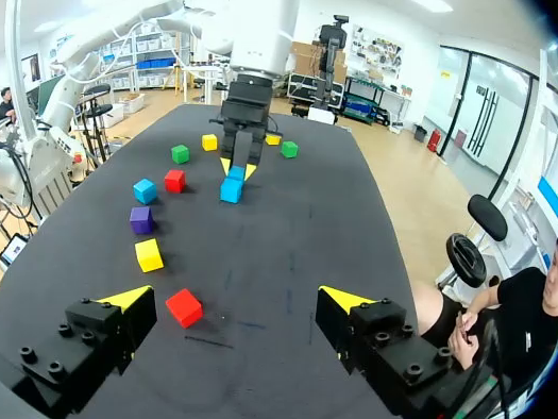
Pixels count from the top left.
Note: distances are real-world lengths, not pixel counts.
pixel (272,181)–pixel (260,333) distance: 0.309 meters
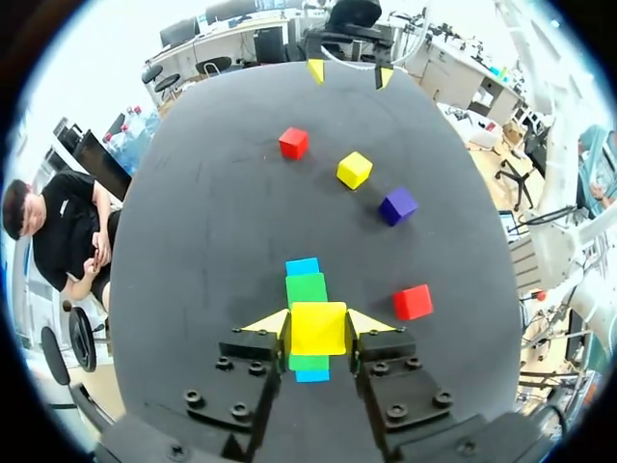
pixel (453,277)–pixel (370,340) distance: 0.210 meters
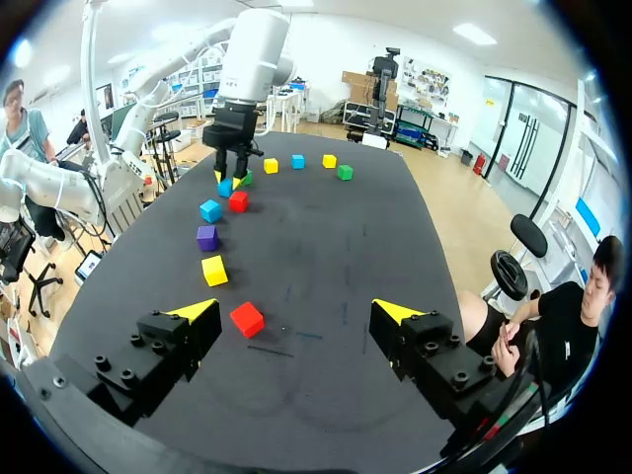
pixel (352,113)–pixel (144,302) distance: 3.680 meters
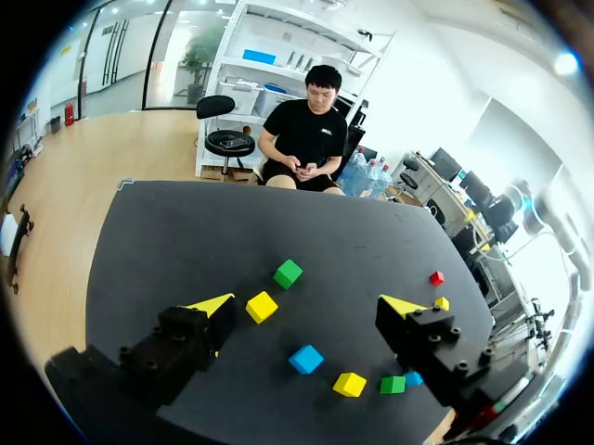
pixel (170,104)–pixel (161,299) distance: 3.485 meters
